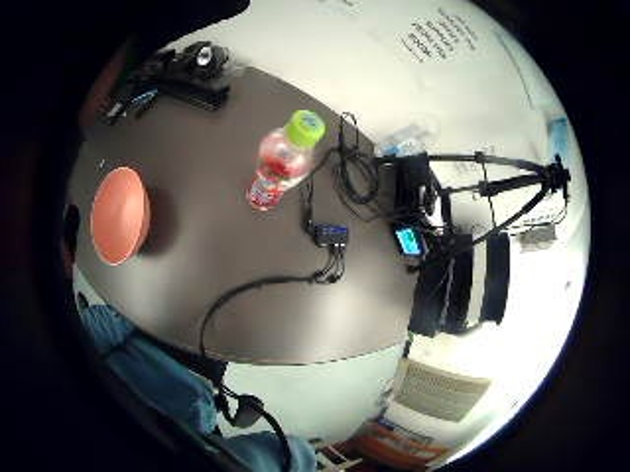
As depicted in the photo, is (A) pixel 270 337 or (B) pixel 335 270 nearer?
(A) pixel 270 337

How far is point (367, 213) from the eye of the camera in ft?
1.393

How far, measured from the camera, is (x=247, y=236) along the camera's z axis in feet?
0.838

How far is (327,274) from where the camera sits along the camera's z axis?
1.083ft

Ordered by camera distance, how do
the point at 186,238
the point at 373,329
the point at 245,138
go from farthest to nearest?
the point at 373,329, the point at 245,138, the point at 186,238

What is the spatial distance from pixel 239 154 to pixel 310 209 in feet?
0.620

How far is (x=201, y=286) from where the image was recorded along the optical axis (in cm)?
20.1

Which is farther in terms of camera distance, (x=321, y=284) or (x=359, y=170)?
(x=359, y=170)

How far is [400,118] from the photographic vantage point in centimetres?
36.8

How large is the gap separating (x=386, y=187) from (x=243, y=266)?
1.573ft

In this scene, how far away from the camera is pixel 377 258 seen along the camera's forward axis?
16.41 inches

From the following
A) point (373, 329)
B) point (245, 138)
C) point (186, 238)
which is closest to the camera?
point (186, 238)

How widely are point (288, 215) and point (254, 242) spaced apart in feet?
0.292

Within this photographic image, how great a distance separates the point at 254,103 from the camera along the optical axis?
0.276 meters

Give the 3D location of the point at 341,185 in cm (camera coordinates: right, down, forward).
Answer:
(5.9, -11.3, 39.1)

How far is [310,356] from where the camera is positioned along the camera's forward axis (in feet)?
0.897

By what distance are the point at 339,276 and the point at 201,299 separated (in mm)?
287

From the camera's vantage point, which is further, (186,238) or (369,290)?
(369,290)

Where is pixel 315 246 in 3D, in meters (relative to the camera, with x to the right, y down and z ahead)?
(-0.008, 0.044, 0.330)

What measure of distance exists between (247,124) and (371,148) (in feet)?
1.361

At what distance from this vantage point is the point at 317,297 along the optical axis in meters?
0.310

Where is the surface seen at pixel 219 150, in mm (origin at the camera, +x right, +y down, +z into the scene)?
(-199, -153, 237)

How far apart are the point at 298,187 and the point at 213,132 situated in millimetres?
224
